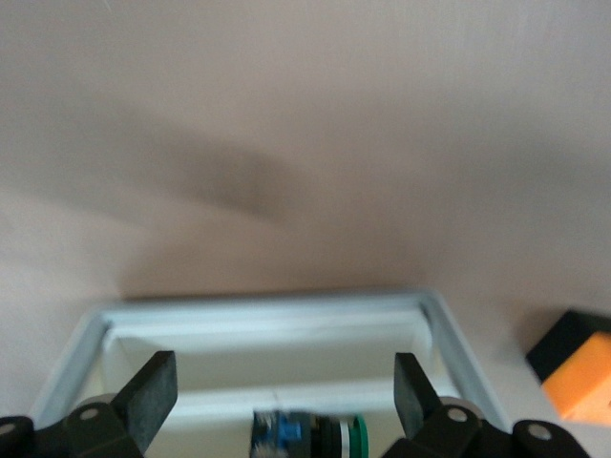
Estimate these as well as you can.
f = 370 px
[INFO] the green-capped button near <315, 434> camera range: 24.8 centimetres
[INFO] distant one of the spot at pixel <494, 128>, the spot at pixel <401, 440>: the spot at pixel <494, 128>
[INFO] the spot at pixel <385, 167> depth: 24.8 centimetres
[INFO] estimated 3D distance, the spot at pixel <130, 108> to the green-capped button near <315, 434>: 24.0 centimetres
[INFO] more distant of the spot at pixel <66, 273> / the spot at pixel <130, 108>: the spot at pixel <66, 273>
